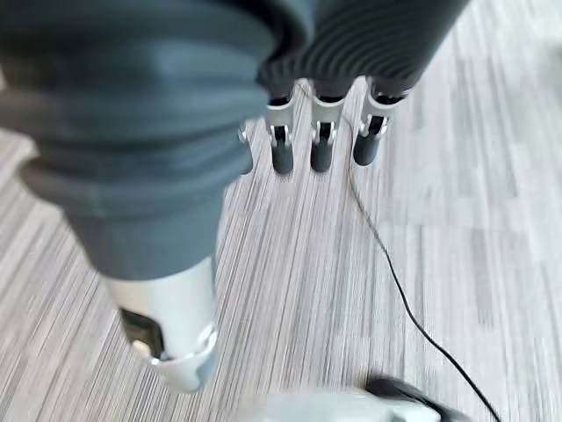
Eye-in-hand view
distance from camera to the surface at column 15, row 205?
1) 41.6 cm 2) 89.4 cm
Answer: 2
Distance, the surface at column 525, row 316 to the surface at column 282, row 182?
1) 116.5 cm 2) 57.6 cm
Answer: 2
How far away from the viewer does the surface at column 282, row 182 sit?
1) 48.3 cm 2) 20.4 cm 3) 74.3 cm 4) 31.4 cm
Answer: 3
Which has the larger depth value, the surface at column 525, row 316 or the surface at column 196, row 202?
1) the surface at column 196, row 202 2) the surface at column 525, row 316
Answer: 2
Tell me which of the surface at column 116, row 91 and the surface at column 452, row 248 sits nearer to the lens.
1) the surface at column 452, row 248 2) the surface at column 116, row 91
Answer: 2
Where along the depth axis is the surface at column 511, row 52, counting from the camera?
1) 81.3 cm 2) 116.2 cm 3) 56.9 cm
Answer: 1
